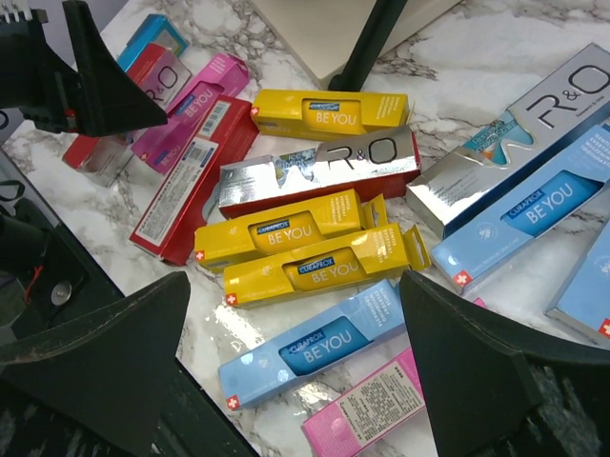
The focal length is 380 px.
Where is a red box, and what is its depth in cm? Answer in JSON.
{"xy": [223, 137], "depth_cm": 38.6}
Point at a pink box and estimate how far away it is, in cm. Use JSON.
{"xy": [225, 76], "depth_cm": 43.5}
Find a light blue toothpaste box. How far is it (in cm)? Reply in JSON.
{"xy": [581, 307], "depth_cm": 24.1}
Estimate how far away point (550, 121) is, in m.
0.28
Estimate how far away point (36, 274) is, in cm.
45.2
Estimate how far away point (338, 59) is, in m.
0.39
